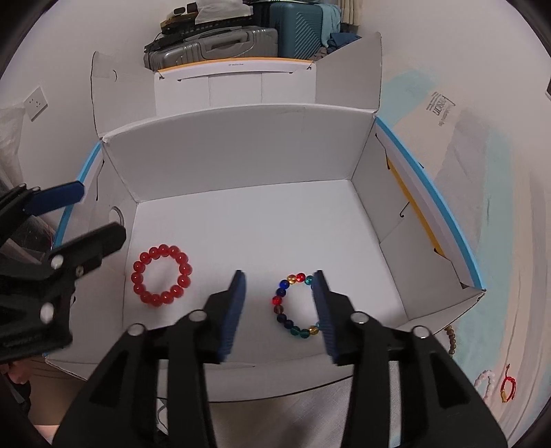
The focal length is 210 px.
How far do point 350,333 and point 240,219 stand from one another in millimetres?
210

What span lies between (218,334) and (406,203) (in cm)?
20.9

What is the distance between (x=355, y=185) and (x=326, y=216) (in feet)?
0.247

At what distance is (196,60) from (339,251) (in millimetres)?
624

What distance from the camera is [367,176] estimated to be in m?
0.263

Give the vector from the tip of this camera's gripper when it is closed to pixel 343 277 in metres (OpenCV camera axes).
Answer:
(0.069, 0.024, 0.099)

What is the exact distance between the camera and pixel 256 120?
0.679 ft

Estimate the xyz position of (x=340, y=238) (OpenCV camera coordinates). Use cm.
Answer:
(7.3, 1.8, 25.6)

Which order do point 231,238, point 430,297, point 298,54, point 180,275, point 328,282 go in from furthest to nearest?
point 298,54, point 231,238, point 328,282, point 180,275, point 430,297

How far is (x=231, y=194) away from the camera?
0.920ft

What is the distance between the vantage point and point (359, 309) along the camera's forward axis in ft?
0.687

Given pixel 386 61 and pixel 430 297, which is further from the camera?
pixel 386 61

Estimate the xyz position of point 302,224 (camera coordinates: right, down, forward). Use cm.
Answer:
(2.6, 0.0, 26.3)

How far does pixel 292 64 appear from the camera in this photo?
0.352 m

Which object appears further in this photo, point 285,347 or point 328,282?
point 328,282

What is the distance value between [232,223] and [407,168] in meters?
0.209

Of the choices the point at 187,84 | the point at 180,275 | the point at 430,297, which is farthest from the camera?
the point at 187,84

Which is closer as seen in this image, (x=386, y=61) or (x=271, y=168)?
(x=271, y=168)

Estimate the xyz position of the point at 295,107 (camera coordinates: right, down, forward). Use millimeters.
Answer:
(16, -125, 202)

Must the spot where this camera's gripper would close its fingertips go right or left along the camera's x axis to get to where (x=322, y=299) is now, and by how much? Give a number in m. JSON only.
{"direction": "right", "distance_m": 0.019}

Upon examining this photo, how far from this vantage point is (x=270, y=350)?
181 mm

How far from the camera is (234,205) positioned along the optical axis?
0.889 ft

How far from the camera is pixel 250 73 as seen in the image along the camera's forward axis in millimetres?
348

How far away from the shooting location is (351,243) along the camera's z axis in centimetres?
25.3

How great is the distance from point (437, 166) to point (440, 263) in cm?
34.4

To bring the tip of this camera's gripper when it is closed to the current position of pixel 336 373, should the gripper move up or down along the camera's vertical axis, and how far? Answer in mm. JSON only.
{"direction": "down", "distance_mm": 42}

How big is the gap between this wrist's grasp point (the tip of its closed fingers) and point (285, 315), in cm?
8.5
